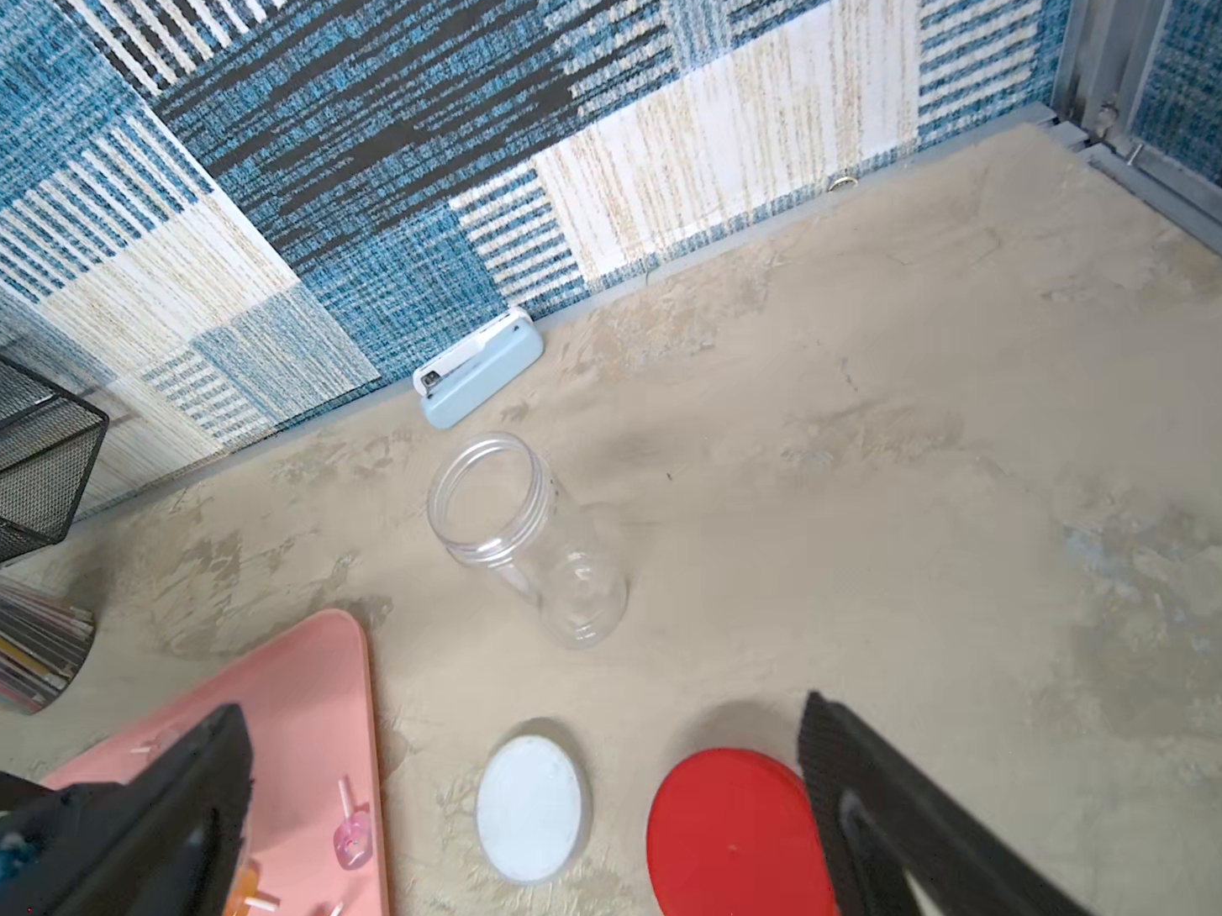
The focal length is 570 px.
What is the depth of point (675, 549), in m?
0.312
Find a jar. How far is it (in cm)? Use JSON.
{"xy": [501, 481], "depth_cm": 24.5}
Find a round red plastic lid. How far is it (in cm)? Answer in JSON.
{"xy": [731, 841], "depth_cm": 20.8}
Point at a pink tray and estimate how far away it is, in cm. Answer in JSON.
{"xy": [299, 687], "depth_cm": 36.6}
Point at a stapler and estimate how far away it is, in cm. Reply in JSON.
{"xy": [473, 369], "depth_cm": 43.7}
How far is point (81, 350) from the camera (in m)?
0.508
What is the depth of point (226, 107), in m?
0.379
